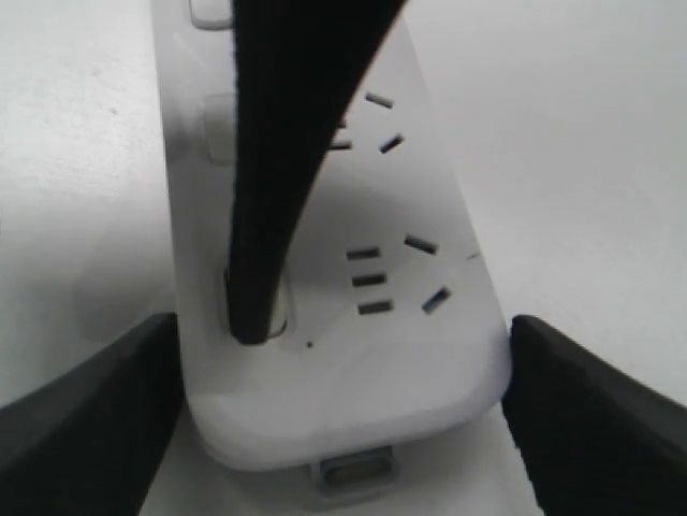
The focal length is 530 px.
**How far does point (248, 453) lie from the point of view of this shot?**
9.8 cm

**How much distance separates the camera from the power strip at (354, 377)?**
10.5 cm

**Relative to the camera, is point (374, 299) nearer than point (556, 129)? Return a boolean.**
true

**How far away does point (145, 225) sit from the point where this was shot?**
14.7 cm

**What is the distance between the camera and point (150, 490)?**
12.0 cm

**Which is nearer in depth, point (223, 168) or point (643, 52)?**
point (223, 168)

